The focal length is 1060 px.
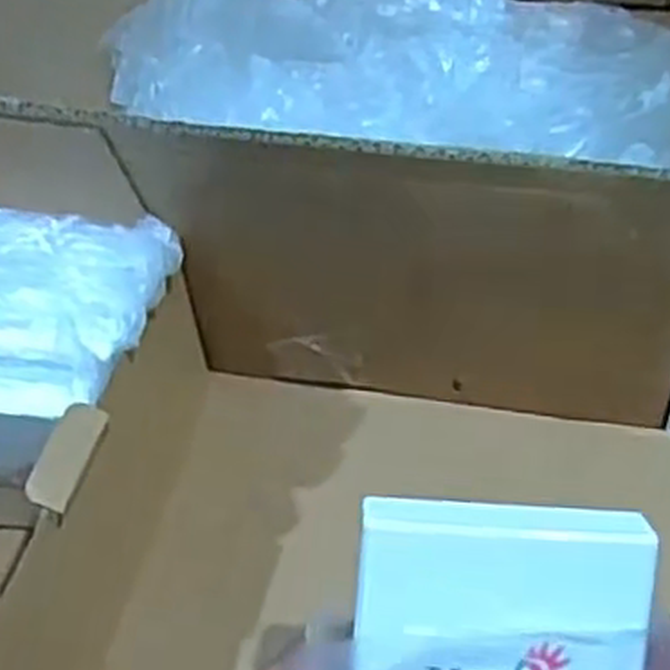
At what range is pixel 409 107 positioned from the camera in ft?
1.58

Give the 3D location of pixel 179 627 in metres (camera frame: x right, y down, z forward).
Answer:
(-0.061, 0.114, 0.425)

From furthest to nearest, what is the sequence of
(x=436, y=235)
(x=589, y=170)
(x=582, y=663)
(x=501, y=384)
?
(x=501, y=384), (x=436, y=235), (x=589, y=170), (x=582, y=663)

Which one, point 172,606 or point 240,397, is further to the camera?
point 240,397

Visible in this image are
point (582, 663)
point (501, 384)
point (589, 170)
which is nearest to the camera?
point (582, 663)

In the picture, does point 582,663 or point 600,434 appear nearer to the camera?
point 582,663

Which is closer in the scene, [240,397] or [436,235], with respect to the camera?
[436,235]

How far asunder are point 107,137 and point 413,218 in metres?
0.12

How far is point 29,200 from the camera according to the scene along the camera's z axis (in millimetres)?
432

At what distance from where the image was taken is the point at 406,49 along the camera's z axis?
0.50 m

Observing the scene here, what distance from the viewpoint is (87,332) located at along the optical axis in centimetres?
39.6

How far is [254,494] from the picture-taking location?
456mm

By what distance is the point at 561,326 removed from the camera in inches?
16.75

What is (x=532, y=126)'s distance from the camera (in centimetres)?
51.1

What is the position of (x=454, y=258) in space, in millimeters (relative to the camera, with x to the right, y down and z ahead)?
(45, -29, 400)

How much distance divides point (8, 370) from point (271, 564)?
5.16 inches

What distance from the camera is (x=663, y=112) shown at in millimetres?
423

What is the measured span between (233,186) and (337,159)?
5.0cm

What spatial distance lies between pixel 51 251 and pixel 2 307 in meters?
0.03

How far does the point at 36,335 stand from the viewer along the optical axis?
398 mm

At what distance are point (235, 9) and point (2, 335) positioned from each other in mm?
244

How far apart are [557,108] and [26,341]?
279mm

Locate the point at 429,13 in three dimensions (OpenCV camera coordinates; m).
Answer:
(0.054, -0.184, 0.600)
